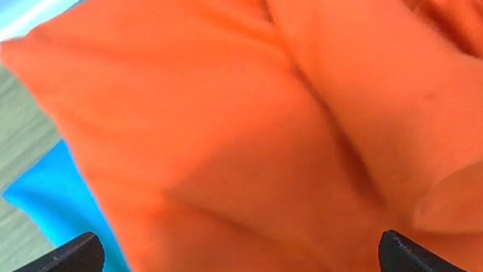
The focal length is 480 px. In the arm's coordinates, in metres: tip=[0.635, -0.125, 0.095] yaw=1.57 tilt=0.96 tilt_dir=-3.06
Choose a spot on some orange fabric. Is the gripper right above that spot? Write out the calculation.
Orange fabric: pixel (266, 104)
Spot straight below the gripper: (248, 240)
Error right in the picture ~ 0.007 m
Error up in the picture ~ 0.050 m
Picture right, in the arm's axes = (cos(yaw), sin(yaw)) = (cos(1.57), sin(1.57)) = (0.001, 1.000)
Picture up, in the arm's axes = (-sin(yaw), cos(yaw)) = (-1.000, 0.001)
Move = error right * picture right + error up * picture up = 0.007 * (0.001, 1.000) + 0.050 * (-1.000, 0.001) = (-0.050, 0.007) m
New position = tip + move = (0.635, -0.125) + (-0.050, 0.007) = (0.585, -0.118) m
Distance to move = sqrt((-0.050)**2 + 0.007**2) = 0.050 m
Lined up (within 0.02 m)? 0.050 >= 0.02, so no
